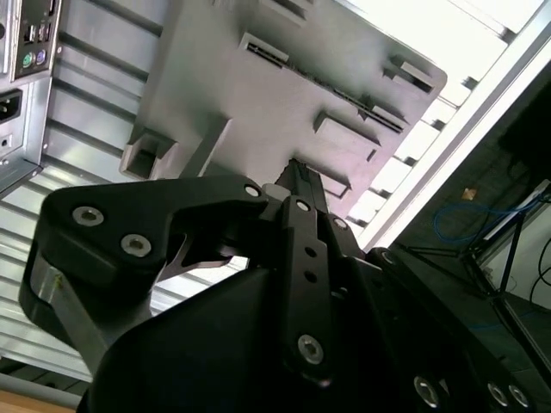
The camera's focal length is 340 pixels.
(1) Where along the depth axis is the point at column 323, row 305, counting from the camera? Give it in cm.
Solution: approx. 7.9 centimeters
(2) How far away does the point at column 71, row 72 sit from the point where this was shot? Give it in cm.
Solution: approx. 28.7 centimeters
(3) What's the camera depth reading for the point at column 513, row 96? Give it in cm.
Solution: approx. 28.0 centimeters
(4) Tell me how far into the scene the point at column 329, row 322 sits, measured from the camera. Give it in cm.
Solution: approx. 7.5 centimeters
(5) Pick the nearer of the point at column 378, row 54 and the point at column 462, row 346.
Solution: the point at column 462, row 346
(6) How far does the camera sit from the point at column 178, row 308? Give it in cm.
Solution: approx. 7.0 centimeters
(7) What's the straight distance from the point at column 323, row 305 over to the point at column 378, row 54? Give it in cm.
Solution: approx. 24.2 centimeters
